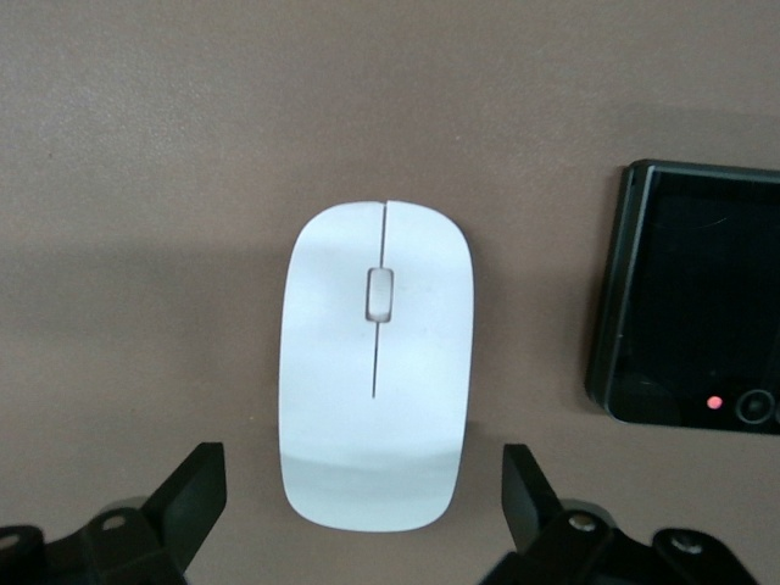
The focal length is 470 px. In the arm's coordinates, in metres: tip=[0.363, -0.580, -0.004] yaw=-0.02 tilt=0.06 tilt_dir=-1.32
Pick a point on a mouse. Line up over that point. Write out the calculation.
Mouse: at (375, 384)
Where the gripper would land: (364, 476)
Offset right in the picture ≈ 0.005 m
Offset up in the picture ≈ 0.041 m
Picture right, in the arm's axes = (cos(yaw), sin(yaw)) = (cos(-0.02), sin(-0.02)) = (1.000, -0.020)
Picture up, in the arm's axes = (-sin(yaw), cos(yaw)) = (0.020, 1.000)
Move = offset right · picture right + offset up · picture up = 0.005 · (1.000, -0.020) + 0.041 · (0.020, 1.000) = (0.006, 0.041) m
New position = tip + move = (0.363, -0.580) + (0.006, 0.041) = (0.369, -0.539) m
Length of the move = √(0.006² + 0.041²) = 0.041 m
Lined up before the move (within 0.02 m)? 0.041 ≥ 0.02, so no
